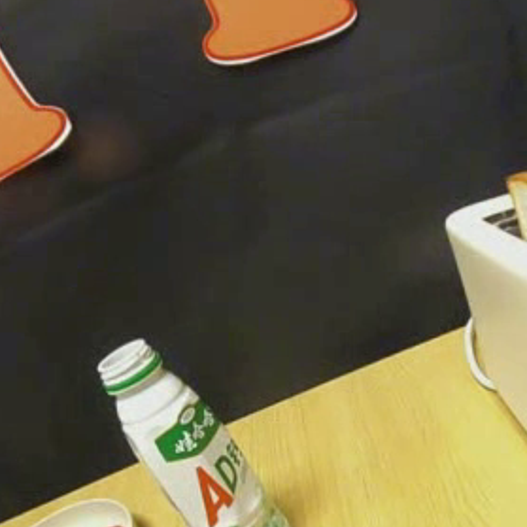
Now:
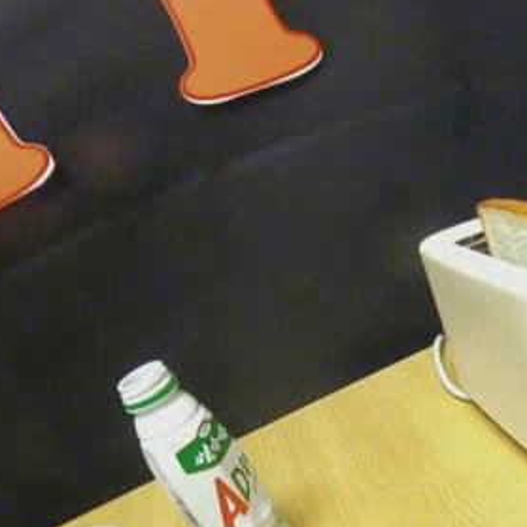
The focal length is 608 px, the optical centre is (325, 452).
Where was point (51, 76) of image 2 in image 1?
[68, 40]
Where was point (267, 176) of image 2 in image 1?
[294, 140]
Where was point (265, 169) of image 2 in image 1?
[292, 132]
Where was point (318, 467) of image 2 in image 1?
[327, 452]
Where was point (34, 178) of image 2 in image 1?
[51, 141]
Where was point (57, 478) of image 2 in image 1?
[71, 444]
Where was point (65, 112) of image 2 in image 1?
[81, 75]
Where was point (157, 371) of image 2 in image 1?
[139, 351]
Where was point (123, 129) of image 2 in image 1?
[143, 90]
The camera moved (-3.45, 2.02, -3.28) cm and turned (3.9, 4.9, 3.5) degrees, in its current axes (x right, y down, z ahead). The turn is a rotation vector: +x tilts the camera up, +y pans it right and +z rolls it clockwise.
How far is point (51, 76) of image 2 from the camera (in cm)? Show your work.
In image 1: (68, 40)
Lens distortion: too large to triangulate
Depth by eye ≈ 46.0 cm
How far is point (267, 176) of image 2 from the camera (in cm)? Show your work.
In image 1: (294, 140)
Lens distortion: too large to triangulate
Depth by eye ≈ 56.8 cm
